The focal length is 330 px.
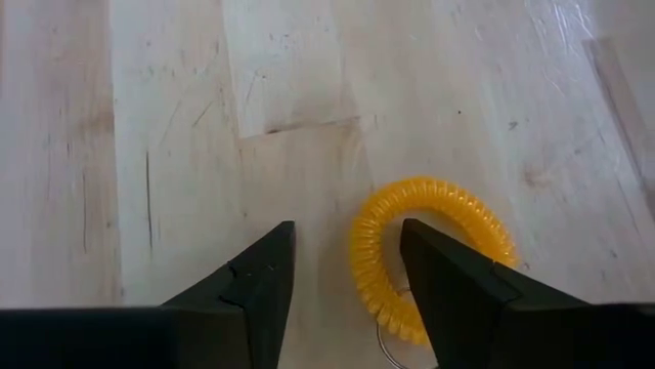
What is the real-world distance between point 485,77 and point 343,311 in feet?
0.303

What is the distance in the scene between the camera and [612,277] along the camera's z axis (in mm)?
101

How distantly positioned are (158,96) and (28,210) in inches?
2.31

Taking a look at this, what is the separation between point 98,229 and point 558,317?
127 millimetres

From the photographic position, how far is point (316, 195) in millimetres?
110

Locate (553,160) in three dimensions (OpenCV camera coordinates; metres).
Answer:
(0.075, -0.008, 0.109)

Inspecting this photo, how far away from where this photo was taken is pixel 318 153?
0.370ft

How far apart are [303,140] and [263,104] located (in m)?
0.020

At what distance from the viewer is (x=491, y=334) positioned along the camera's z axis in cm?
6.1

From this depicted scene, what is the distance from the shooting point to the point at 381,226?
103 mm

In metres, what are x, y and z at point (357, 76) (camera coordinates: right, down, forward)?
(0.011, -0.038, 0.117)

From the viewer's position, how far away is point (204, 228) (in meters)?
0.109

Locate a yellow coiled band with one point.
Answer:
(367, 246)

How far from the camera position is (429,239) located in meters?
0.090

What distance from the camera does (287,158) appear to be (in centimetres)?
11.3
